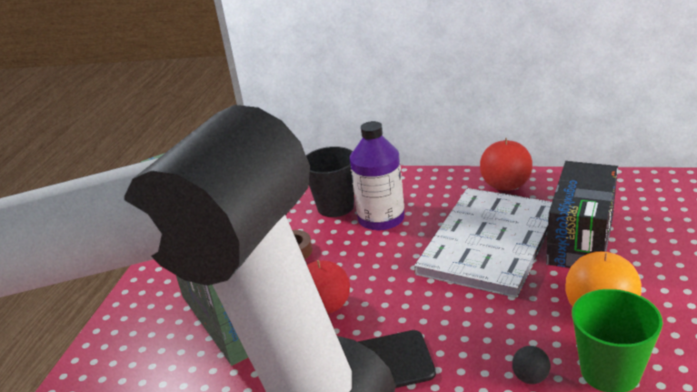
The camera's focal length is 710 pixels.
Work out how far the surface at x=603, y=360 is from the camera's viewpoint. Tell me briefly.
Looks like 68.9 centimeters.
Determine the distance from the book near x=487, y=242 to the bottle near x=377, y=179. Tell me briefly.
Estimated: 17.1 centimeters.
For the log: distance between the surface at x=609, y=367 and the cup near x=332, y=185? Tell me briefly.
Just about 47.0 centimeters.
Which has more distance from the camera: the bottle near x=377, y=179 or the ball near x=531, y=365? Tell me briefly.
the bottle
